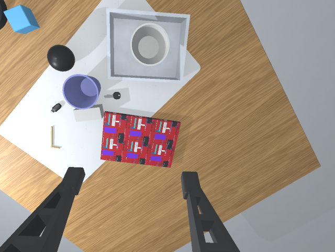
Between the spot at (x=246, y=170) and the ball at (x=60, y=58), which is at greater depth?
spot at (x=246, y=170)
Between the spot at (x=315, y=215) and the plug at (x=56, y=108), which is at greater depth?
spot at (x=315, y=215)
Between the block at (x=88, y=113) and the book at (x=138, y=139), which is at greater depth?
book
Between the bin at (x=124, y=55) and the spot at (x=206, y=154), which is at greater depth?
spot at (x=206, y=154)
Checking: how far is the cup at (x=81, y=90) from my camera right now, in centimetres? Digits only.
44.1
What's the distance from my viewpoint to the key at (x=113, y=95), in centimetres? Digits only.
46.1
